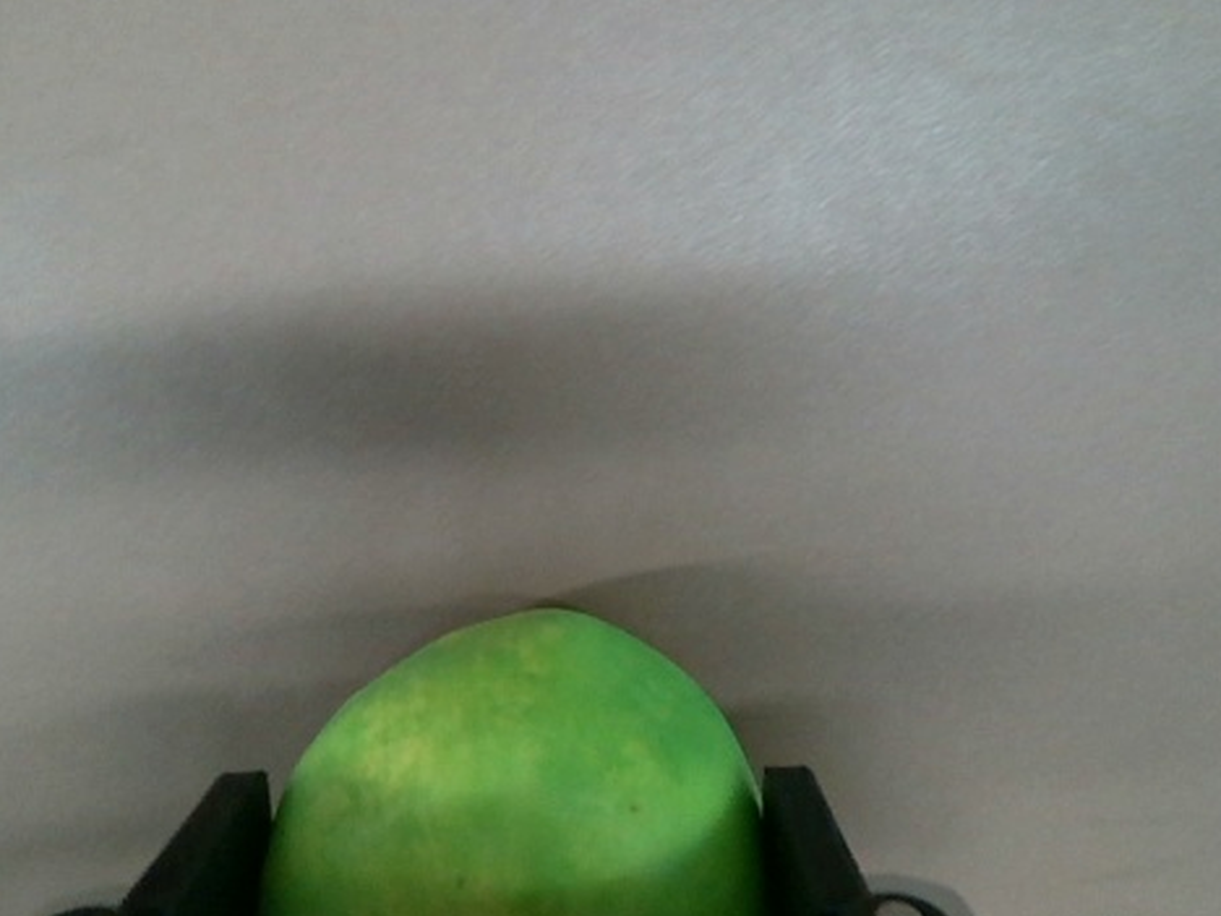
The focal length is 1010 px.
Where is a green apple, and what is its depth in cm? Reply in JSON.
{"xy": [515, 867], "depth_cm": 12.5}
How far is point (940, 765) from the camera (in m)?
0.185
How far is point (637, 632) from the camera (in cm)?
18.4
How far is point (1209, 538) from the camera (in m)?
0.175
